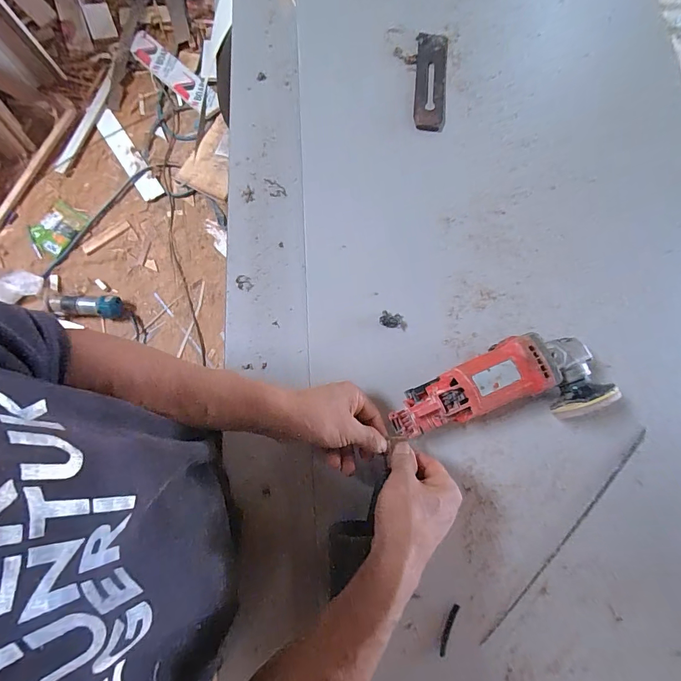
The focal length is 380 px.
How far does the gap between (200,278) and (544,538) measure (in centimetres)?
131.2

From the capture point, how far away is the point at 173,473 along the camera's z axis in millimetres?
313

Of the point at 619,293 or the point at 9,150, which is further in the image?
the point at 9,150

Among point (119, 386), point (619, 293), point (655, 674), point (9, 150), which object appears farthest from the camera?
point (9, 150)

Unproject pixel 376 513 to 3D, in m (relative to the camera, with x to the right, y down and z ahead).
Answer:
(0.034, 0.161, 0.355)

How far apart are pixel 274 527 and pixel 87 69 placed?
6.512 ft

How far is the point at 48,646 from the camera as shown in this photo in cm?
17.1

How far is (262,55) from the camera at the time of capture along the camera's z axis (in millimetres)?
626

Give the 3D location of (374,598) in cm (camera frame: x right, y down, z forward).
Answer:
(2.7, 20.8, 30.7)

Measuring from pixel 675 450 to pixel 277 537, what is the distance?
1.631 feet

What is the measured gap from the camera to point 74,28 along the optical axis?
1624 mm

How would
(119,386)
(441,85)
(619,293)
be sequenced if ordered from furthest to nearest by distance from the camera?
(441,85)
(619,293)
(119,386)

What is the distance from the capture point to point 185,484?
0.325 metres

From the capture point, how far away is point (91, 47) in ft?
5.173

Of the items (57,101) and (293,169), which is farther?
(57,101)

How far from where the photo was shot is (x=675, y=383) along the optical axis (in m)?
0.492

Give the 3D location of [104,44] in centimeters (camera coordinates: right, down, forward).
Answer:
(-97.1, -122.0, 156.9)

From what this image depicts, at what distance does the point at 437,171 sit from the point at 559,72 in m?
0.273

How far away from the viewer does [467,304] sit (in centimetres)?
49.6

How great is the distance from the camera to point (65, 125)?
149.1 cm

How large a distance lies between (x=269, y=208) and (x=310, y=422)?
343 mm

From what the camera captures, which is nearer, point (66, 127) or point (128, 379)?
point (128, 379)

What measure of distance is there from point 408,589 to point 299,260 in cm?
40.3
